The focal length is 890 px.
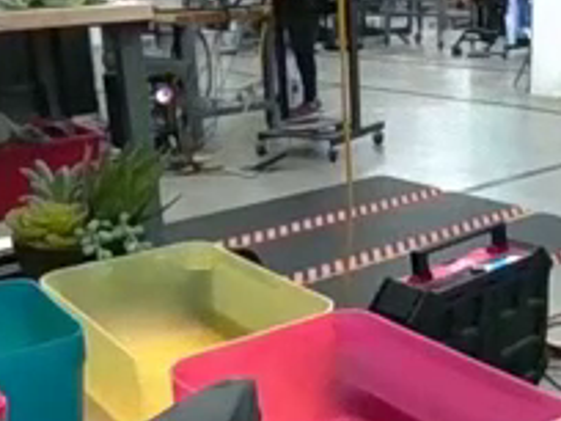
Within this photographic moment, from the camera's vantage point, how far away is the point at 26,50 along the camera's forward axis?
3.458 m

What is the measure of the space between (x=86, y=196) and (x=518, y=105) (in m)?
5.566

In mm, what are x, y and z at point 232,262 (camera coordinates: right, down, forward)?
(-32, 38, 646)

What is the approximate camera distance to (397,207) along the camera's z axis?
14.268 ft

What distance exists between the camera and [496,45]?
6233 mm

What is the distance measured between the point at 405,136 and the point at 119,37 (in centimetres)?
283.8

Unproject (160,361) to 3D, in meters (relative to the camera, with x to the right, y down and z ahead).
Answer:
(-0.078, 0.102, 0.608)

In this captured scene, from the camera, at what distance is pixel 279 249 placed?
391.4 cm

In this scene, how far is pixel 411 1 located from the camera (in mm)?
6302

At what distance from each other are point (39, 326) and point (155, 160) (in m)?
0.221

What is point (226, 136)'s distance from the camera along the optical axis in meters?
6.170

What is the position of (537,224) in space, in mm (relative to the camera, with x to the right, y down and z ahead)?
(1166, 63, 3965)

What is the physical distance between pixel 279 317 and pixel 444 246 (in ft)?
5.837

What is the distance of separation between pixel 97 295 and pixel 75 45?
2.996 meters

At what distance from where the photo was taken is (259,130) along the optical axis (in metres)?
6.026

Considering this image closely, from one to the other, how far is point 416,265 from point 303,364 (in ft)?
5.593

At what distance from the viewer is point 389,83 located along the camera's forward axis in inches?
251.51

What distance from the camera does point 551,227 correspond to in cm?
391.8

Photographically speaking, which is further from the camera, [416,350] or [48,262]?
[48,262]
